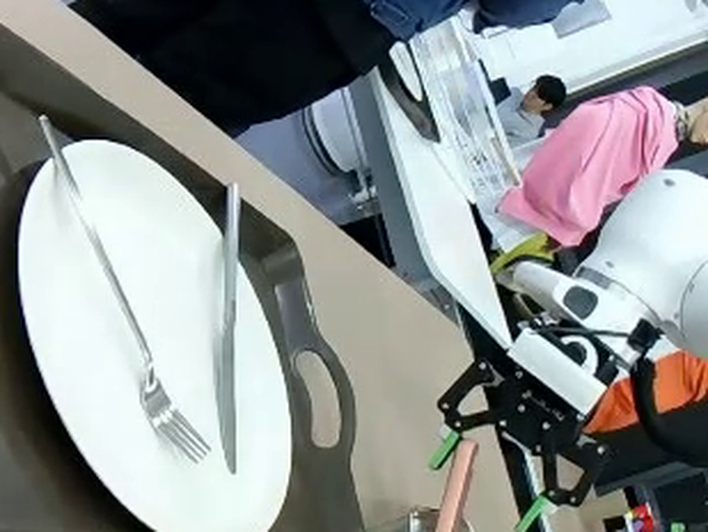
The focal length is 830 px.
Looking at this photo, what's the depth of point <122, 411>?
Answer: 0.416 meters
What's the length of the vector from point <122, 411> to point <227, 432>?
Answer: 0.105 meters
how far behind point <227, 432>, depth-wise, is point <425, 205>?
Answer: 1.047 meters
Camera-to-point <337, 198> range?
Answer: 3.310 meters
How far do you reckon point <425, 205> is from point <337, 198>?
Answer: 1.772 meters
